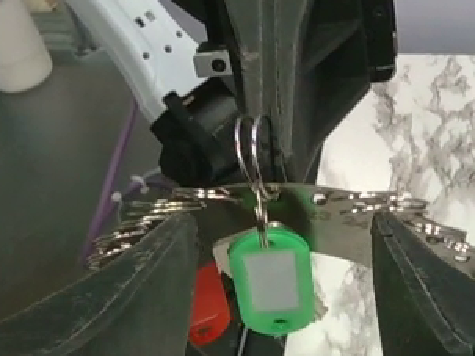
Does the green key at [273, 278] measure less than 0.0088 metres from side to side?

No.

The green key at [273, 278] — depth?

6.1 inches.

